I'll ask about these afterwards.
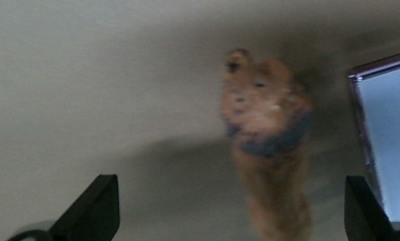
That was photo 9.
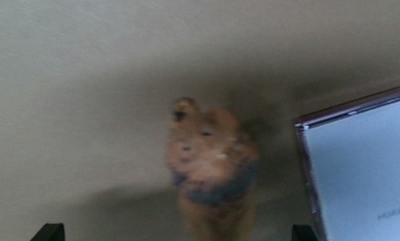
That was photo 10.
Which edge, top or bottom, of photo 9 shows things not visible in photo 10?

bottom

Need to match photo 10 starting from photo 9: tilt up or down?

up

